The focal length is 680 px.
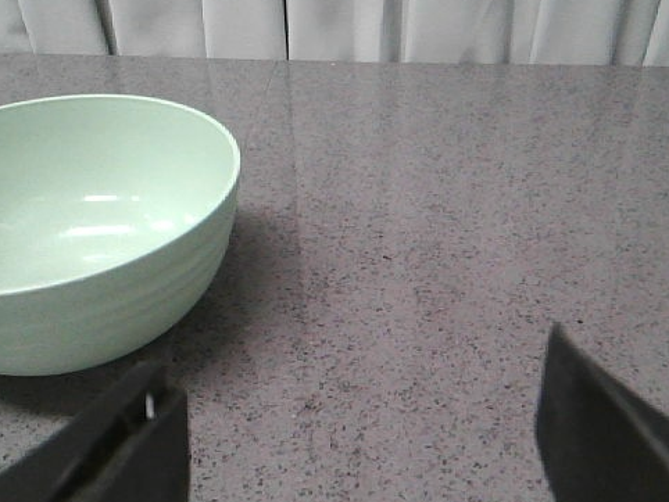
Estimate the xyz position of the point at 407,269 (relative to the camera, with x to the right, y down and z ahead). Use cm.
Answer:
(4.8, 1.2, 44.7)

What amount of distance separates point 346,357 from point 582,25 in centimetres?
51.3

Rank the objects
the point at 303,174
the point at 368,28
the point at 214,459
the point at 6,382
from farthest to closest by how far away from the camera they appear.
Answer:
the point at 368,28, the point at 303,174, the point at 6,382, the point at 214,459

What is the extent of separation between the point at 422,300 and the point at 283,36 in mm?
428

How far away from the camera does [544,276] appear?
440mm

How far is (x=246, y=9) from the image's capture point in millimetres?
720

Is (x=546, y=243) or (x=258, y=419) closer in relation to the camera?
(x=258, y=419)

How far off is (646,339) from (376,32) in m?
0.463

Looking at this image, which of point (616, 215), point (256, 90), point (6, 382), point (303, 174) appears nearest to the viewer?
point (6, 382)

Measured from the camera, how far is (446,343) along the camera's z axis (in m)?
0.392

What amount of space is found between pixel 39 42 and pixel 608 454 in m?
0.802

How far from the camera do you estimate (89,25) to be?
2.439 feet

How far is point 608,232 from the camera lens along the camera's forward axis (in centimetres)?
48.0

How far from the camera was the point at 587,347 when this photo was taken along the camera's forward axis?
1.275ft

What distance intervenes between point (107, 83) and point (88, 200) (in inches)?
11.51

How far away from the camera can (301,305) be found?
0.419m

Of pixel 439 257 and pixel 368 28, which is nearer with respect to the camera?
pixel 439 257

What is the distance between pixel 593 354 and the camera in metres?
0.384

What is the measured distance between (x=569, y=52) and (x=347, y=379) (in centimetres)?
52.3

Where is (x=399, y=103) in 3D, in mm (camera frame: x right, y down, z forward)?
(63, -144, 660)

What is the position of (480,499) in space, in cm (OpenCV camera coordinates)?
(6.6, 11.1, 31.2)

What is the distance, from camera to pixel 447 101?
0.662 meters
